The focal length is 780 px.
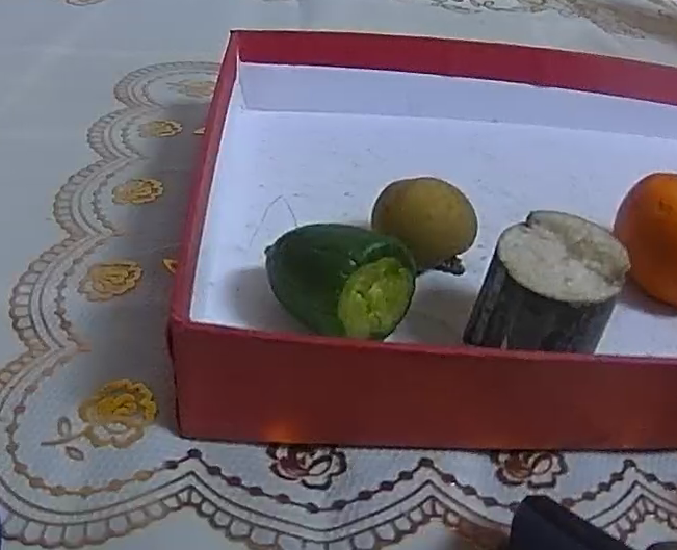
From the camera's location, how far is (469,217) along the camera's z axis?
217mm

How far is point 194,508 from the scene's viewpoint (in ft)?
0.500

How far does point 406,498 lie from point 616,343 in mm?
84

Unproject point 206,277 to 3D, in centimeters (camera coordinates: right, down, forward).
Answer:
(-3.6, 0.0, 20.9)

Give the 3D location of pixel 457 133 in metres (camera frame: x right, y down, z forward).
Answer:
(0.048, -0.056, 0.304)

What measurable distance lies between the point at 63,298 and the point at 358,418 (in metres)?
0.094

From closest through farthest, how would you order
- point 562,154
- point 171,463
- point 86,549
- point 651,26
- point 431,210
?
1. point 86,549
2. point 171,463
3. point 431,210
4. point 562,154
5. point 651,26

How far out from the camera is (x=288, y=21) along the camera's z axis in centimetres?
42.2

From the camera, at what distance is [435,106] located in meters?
0.312

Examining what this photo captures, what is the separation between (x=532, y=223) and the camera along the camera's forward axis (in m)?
0.194

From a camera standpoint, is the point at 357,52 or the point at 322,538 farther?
the point at 357,52

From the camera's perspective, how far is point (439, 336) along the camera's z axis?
203 mm

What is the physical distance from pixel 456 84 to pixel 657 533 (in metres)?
0.205

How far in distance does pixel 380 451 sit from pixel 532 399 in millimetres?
36

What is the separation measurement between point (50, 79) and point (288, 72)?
12.0cm

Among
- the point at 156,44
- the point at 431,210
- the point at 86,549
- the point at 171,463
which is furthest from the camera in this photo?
the point at 156,44

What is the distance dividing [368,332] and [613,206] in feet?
0.425

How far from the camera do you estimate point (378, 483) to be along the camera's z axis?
16.3cm

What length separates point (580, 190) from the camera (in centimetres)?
27.6

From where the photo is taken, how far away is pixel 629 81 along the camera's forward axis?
313mm

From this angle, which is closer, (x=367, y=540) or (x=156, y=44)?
(x=367, y=540)

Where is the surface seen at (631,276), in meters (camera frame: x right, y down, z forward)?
(0.090, 0.000, 0.226)
